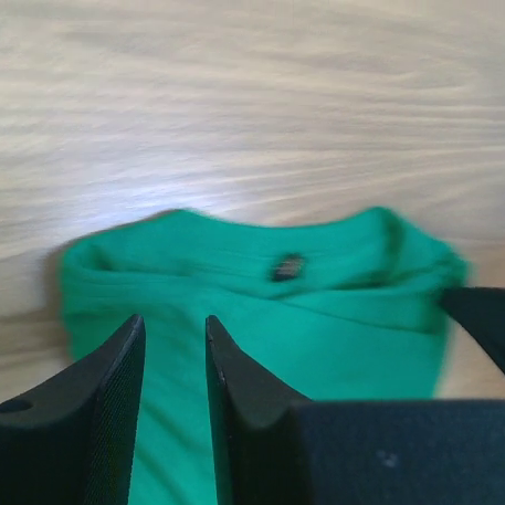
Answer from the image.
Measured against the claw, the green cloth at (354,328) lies right.
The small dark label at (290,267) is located 0.10 m from the end effector's fingertips.
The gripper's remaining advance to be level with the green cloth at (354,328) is 0.05 m.
